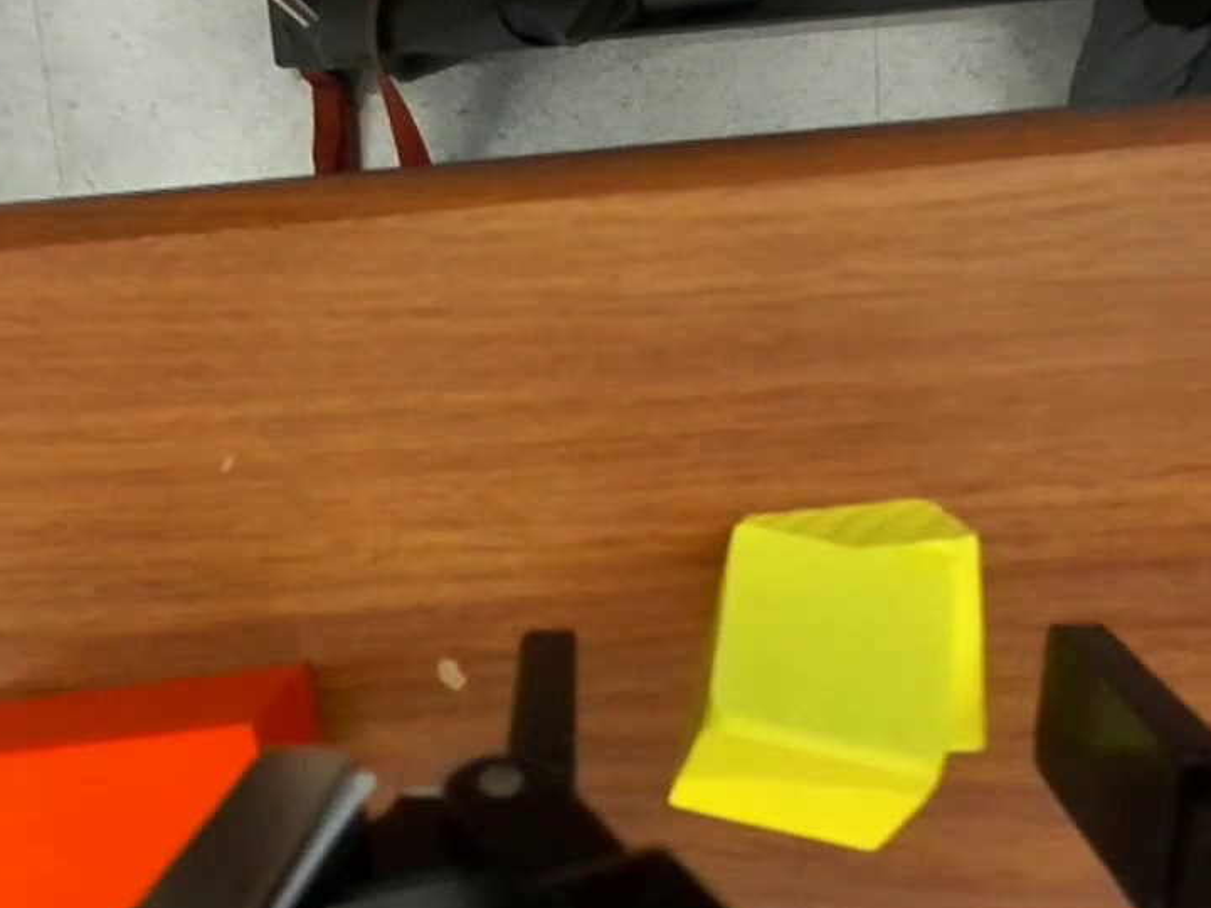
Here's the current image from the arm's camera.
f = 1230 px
<question>Quick one: depth of the yellow triangular block located at (836, 644)? Reply in plain English.</question>
<answer>From the lens, the yellow triangular block located at (836, 644) is about 6.6 inches away.</answer>
<question>How wide is the yellow triangular block located at (836, 644), so I know how far to open the claw? Reply in plain English.</question>
<answer>The width of the yellow triangular block located at (836, 644) is 1.5 inches.</answer>
<question>What's the straight distance from the yellow triangular block located at (836, 644) over to the orange-red block located at (71, 819)? Reply in plain English.</question>
<answer>A straight line from the yellow triangular block located at (836, 644) to the orange-red block located at (71, 819) would be 4.4 inches long.</answer>
